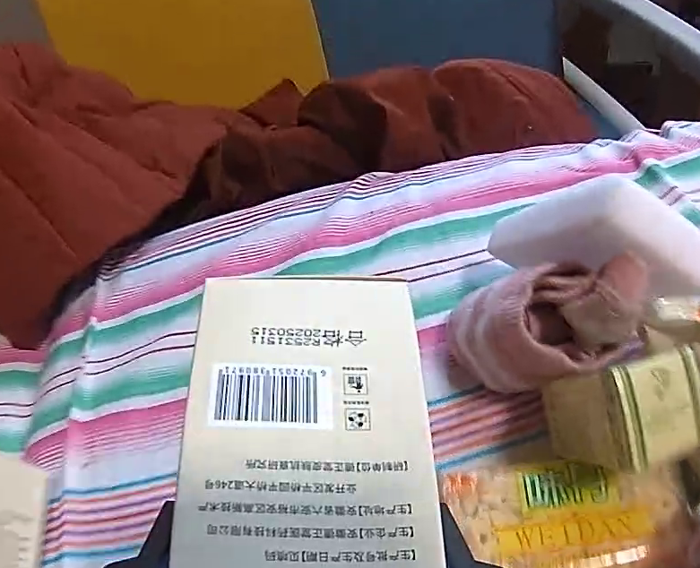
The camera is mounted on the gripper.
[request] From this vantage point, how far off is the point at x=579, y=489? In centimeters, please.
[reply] about 17.3 centimeters
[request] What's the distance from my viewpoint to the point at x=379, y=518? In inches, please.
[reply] about 3.7 inches
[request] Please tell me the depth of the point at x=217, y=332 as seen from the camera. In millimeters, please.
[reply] about 119 millimeters
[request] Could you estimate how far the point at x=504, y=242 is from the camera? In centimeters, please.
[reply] about 22.7 centimeters
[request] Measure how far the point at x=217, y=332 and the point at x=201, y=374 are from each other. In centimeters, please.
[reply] about 1.1 centimeters
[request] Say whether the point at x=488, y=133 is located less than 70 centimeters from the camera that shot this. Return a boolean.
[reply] true
